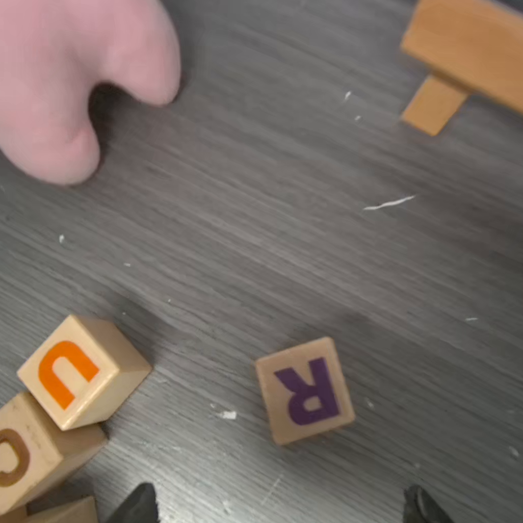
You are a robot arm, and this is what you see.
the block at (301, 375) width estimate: 2.9 centimetres.
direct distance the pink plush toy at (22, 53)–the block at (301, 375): 13.7 centimetres.
